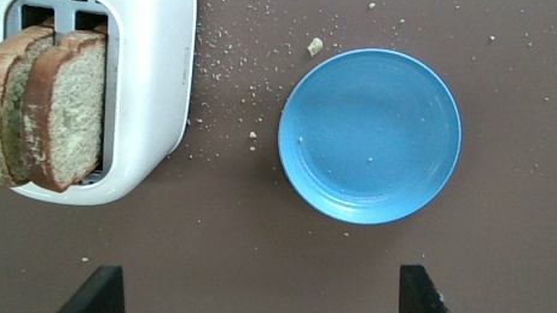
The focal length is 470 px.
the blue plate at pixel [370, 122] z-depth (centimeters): 52
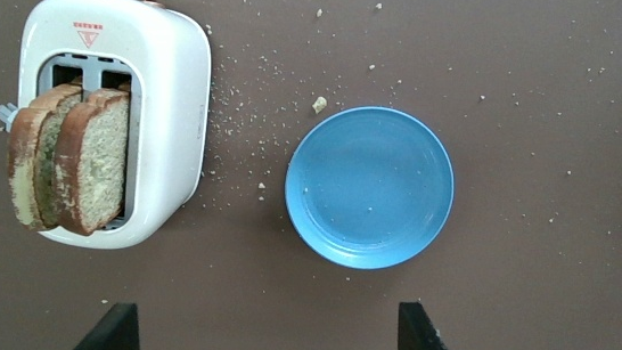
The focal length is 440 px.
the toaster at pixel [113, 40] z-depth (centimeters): 36
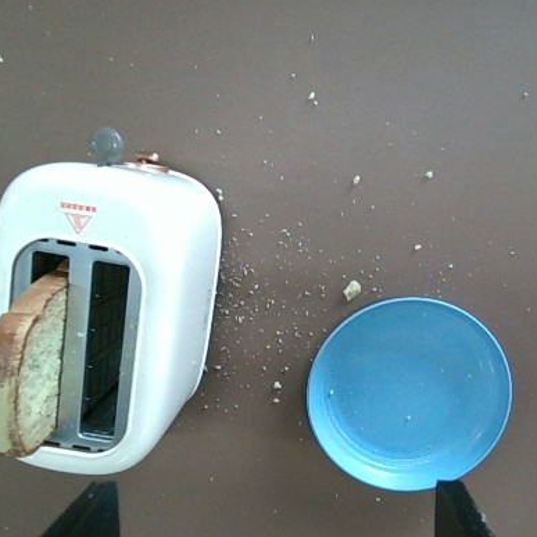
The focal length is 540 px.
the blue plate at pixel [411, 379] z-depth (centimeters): 53
